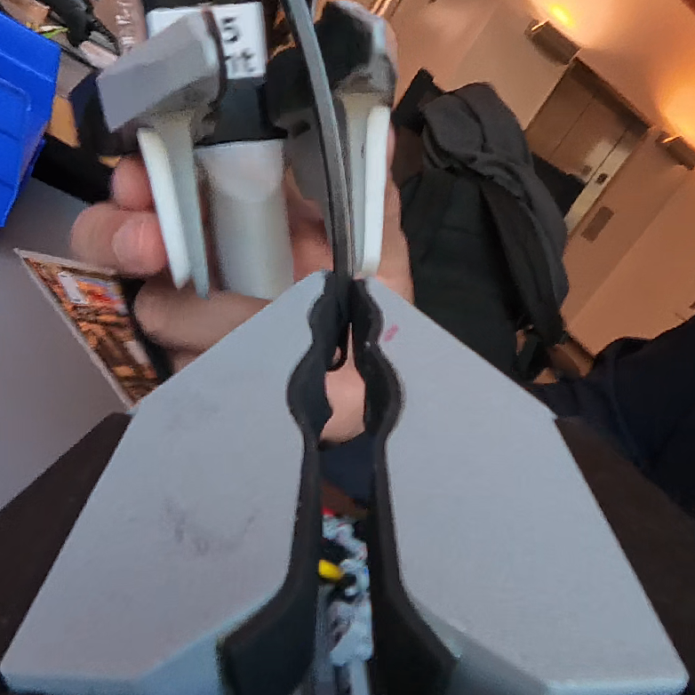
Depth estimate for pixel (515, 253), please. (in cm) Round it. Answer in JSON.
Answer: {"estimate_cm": 127}
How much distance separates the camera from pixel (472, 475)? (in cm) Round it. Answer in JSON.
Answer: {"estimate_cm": 9}
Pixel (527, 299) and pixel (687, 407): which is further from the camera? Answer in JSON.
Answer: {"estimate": "pixel (527, 299)"}
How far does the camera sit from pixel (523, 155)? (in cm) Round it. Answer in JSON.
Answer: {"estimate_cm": 142}
